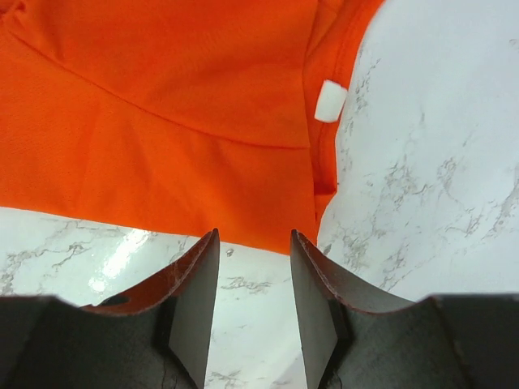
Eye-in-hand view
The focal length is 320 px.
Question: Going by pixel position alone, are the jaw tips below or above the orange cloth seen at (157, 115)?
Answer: below

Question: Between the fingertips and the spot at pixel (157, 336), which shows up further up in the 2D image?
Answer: the fingertips

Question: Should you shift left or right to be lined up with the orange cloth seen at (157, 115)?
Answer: left

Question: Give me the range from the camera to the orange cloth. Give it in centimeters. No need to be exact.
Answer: 20

